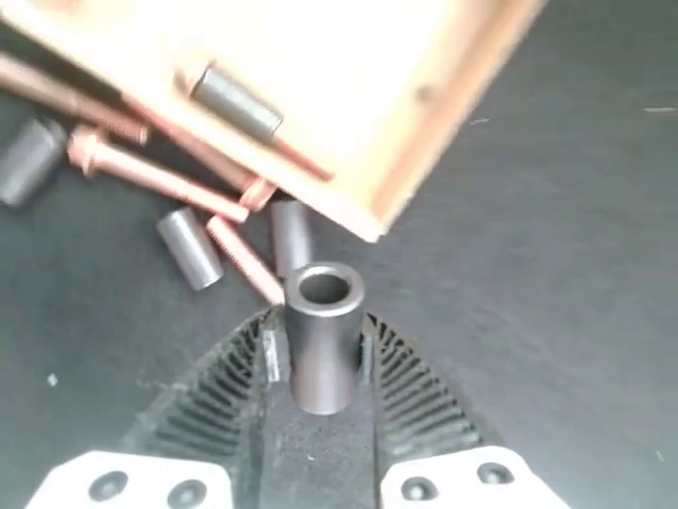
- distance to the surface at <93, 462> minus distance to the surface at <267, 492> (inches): -7.3
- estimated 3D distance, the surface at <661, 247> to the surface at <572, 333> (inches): 2.5
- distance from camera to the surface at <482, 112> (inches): 9.0
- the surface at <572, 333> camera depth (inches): 10.2
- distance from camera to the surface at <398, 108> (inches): 8.8
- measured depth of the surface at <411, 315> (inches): 9.8
